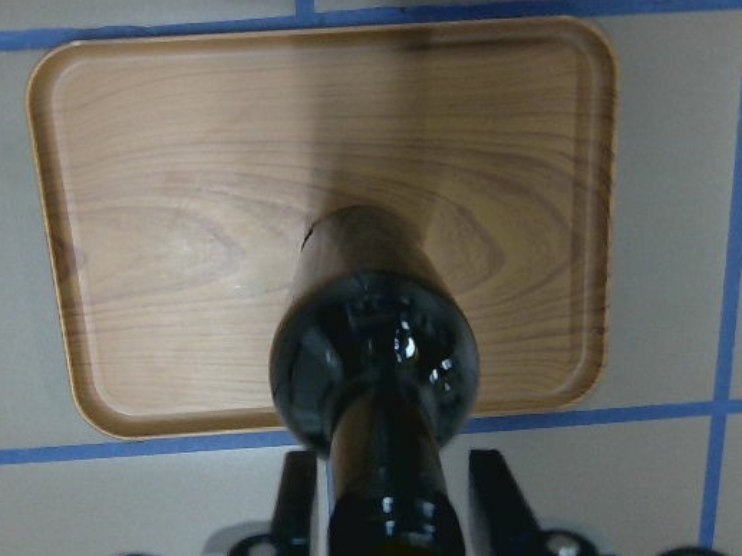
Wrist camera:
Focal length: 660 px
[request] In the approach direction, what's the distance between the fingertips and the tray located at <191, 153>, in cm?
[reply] 20.9 cm
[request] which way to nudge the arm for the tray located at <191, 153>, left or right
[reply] left
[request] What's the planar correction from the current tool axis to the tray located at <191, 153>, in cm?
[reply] left 9.3 cm, then up 9.0 cm
